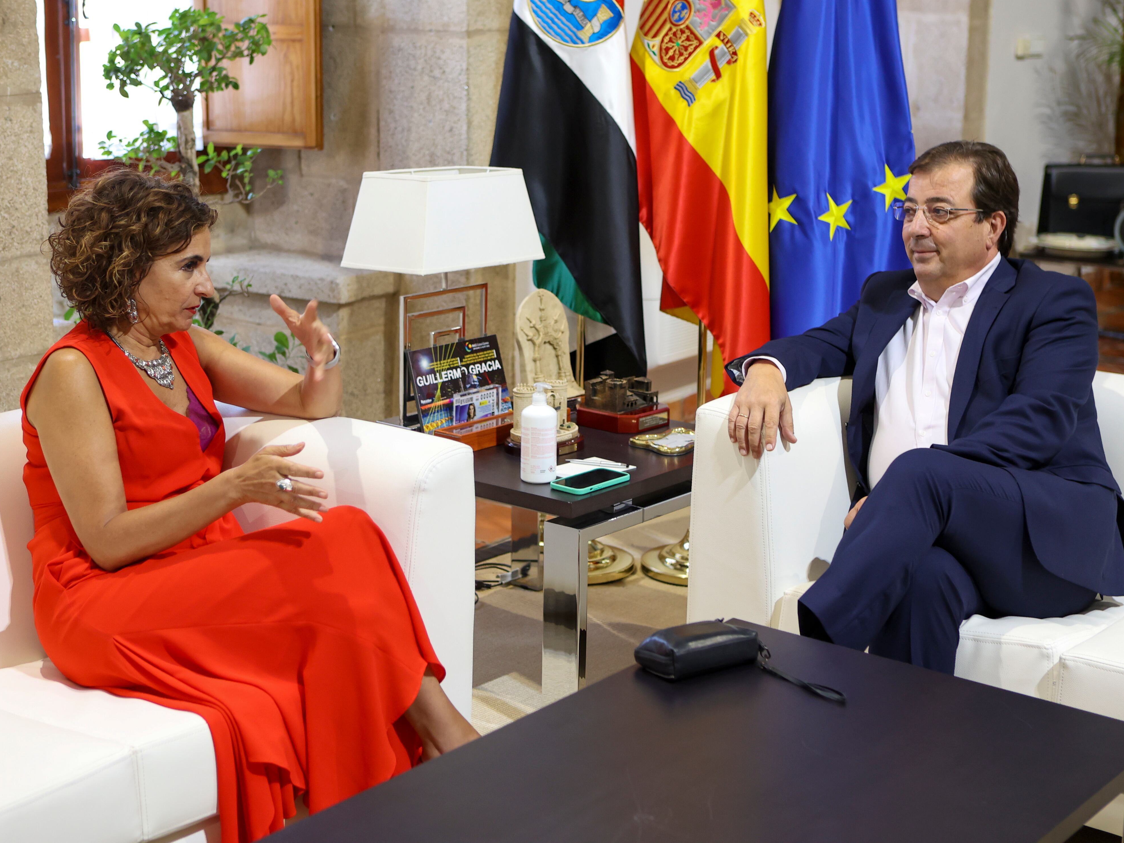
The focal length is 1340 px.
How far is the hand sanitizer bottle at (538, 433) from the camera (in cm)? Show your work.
Opposite edges: (539, 381), (537, 483)
Physical size parallel to the image plane ≈ 19.8 cm
Size in pixels = √((539 − 537)² + (483 − 381)²) = 102 px
Depth = focal length × physical size / size in pixels = 1340 × 19.8 / 102 = 260.1 cm
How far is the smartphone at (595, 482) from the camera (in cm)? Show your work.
Opposite edges: (554, 490), (623, 472)
Physical size parallel to the image plane ≈ 13.9 cm
Size in pixels = √((623 − 554)² + (490 − 472)²) = 71 px
Depth = focal length × physical size / size in pixels = 1340 × 13.9 / 71 = 262.3 cm
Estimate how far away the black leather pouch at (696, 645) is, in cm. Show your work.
Opposite edges: (635, 660), (757, 633)
Physical size parallel to the image plane ≈ 16.5 cm
Size in pixels = √((757 − 635)² + (660 − 633)²) = 125 px
Depth = focal length × physical size / size in pixels = 1340 × 16.5 / 125 = 176.9 cm
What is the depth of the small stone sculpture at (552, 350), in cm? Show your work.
Opposite edges: (545, 289), (567, 397)
Physical size parallel to the image plane ≈ 23.6 cm
Size in pixels = √((567 − 545)² + (397 − 289)²) = 110 px
Depth = focal length × physical size / size in pixels = 1340 × 23.6 / 110 = 287.5 cm
